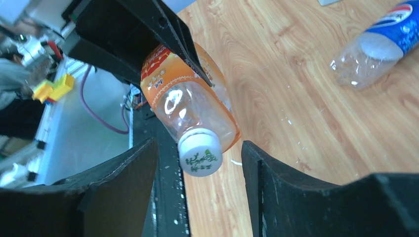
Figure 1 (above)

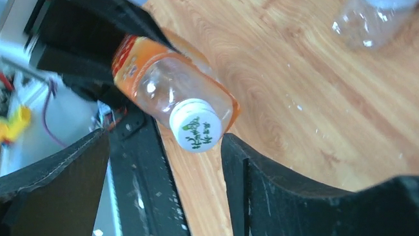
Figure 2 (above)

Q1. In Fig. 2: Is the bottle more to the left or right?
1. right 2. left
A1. 1. right

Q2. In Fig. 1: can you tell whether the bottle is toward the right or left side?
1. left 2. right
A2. 2. right

